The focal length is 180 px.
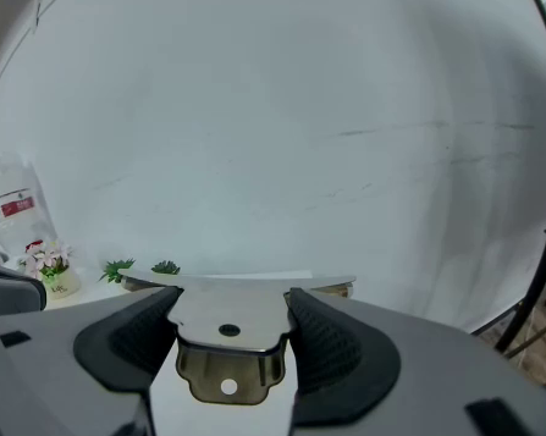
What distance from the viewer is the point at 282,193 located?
46.1 cm

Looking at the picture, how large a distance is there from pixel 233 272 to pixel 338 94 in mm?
553

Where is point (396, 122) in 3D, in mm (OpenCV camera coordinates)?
(320, -226, 402)

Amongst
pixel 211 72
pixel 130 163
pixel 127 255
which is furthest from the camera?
pixel 127 255

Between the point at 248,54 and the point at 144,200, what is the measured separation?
0.505m

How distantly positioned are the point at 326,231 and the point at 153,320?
18.45 inches

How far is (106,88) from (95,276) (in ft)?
2.187

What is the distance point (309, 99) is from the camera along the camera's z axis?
1.275 feet

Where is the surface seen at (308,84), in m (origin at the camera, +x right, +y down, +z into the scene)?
(0.096, -0.308, 0.377)

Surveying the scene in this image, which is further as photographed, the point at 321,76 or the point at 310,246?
the point at 310,246

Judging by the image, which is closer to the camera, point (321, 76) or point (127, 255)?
point (321, 76)

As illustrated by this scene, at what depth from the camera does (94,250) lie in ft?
1.775

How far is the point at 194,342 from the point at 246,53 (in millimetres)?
534

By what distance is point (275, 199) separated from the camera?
18.35 inches

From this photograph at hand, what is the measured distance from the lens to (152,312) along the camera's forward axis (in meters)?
0.064

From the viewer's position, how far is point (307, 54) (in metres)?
0.351

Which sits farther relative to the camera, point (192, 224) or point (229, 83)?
point (192, 224)

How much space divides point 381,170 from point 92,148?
888 millimetres

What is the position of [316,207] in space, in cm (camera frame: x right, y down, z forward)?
(11.1, -2.7, 47.2)

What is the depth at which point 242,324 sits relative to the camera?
76 millimetres

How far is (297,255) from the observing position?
51.6 cm

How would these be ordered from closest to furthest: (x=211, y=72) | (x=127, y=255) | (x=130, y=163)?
(x=211, y=72) < (x=130, y=163) < (x=127, y=255)

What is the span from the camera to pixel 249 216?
481 mm
